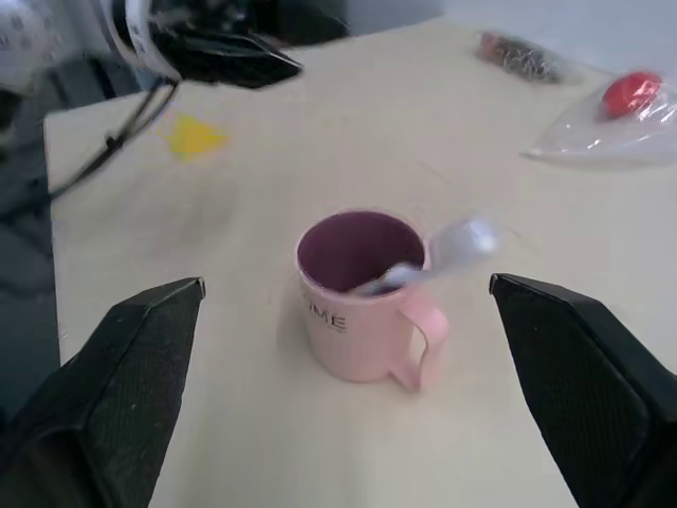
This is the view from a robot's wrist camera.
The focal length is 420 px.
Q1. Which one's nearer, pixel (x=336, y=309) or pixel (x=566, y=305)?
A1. Pixel (x=566, y=305).

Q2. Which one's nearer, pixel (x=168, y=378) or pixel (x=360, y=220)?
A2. Pixel (x=168, y=378).

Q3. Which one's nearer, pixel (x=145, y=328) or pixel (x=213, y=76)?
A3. Pixel (x=145, y=328).

